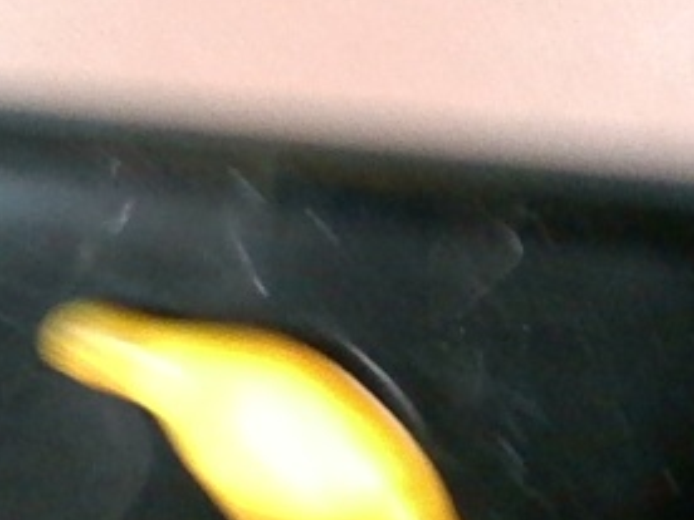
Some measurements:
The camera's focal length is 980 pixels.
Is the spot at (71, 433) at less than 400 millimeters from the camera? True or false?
True
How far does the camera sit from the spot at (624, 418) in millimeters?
218
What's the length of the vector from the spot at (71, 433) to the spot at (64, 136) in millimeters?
69
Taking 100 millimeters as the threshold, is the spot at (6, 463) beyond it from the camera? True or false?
True
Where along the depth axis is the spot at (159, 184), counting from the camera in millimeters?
217
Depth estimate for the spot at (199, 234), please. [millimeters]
218
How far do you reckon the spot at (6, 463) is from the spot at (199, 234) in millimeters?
71
